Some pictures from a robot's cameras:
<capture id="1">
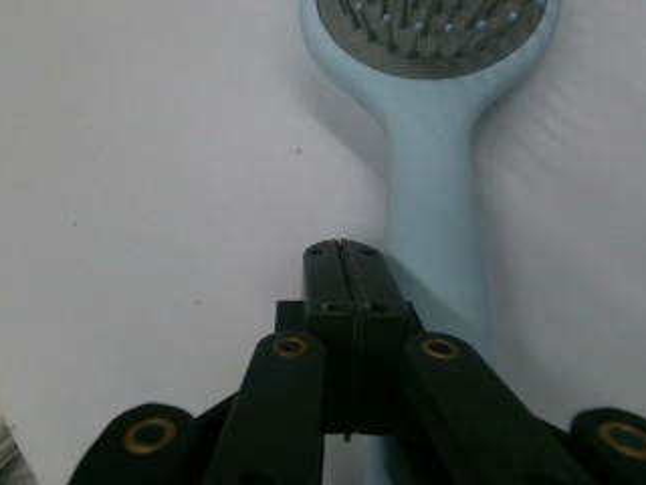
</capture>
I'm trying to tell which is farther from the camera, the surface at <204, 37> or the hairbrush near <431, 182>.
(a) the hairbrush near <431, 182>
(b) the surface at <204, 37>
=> b
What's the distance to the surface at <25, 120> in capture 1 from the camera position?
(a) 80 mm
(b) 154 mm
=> b
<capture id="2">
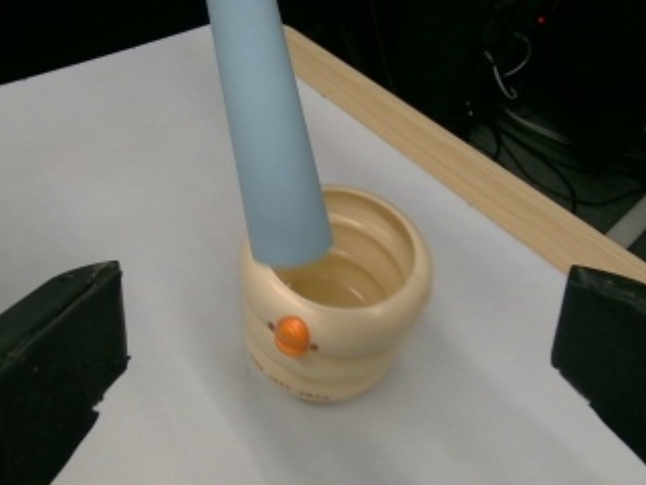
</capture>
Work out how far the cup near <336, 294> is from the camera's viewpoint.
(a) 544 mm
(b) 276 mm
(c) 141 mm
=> b
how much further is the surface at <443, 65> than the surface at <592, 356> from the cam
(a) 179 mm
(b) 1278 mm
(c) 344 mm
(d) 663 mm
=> b
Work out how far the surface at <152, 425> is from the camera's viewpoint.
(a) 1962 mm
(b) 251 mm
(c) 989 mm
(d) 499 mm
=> b
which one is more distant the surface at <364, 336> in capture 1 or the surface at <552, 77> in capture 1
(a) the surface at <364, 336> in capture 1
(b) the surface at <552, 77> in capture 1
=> b
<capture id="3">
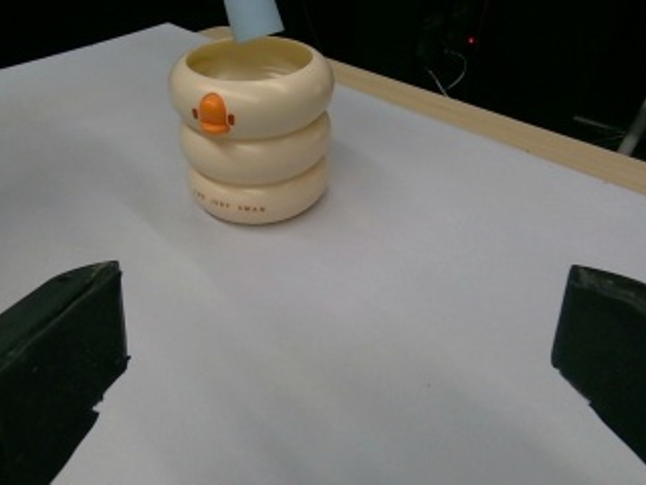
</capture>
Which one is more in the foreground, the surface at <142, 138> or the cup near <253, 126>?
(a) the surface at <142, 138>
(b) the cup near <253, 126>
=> b
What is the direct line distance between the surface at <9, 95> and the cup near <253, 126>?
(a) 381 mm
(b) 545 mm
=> a
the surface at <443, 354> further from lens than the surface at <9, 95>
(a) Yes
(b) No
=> b
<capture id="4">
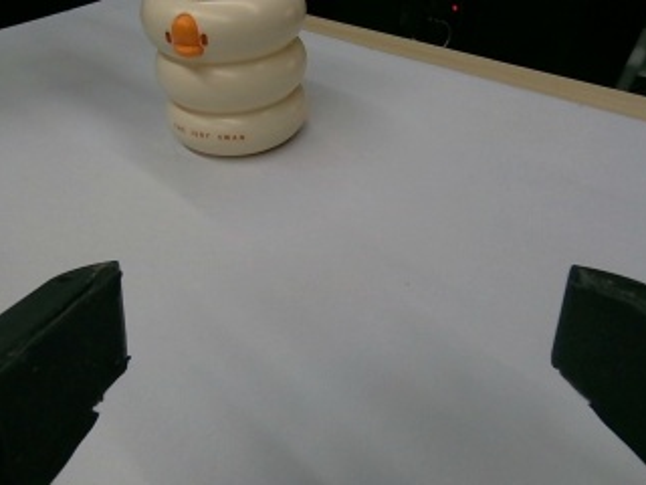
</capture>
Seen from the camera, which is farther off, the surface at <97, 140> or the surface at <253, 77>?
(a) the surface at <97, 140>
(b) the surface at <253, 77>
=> a
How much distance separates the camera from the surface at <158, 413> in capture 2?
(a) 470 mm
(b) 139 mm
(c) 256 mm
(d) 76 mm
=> c
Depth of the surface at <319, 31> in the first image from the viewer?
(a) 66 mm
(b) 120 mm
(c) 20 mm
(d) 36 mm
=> b
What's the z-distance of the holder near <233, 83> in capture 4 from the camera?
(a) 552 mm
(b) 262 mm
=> b
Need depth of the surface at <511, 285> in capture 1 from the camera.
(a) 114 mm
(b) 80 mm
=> a
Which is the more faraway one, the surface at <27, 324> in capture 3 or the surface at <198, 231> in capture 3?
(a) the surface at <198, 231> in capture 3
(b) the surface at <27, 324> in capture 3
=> a
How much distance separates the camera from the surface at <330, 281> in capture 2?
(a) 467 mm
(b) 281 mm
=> b
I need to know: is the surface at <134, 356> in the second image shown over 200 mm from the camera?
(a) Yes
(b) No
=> a
